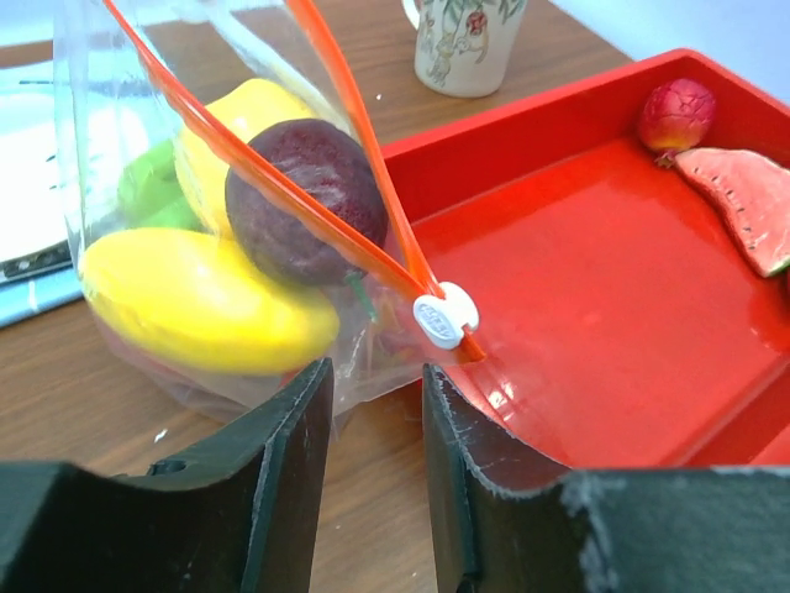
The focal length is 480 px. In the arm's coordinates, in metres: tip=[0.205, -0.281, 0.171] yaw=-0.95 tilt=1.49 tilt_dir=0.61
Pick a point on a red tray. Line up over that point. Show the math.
Red tray: pixel (593, 310)
Where the gripper would land: (361, 509)
Gap right in the picture ≈ 0.169 m
Gap up in the picture ≈ 0.143 m
Picture right, in the arm's axes = (cos(yaw), sin(yaw)) = (cos(-0.95), sin(-0.95)) = (0.582, -0.813)
Picture up, in the arm's axes = (-sin(yaw), cos(yaw)) = (0.813, 0.582)
Move = gap right × picture right + gap up × picture up = 0.169 × (0.582, -0.813) + 0.143 × (0.813, 0.582) = (0.215, -0.054) m
Goal = tip + move = (0.205, -0.281) + (0.215, -0.054) = (0.420, -0.335) m
Distance to move = √(0.215² + (-0.054)²) = 0.222 m
Already lined up (within 0.02 m)? 0.222 ≥ 0.02, so no
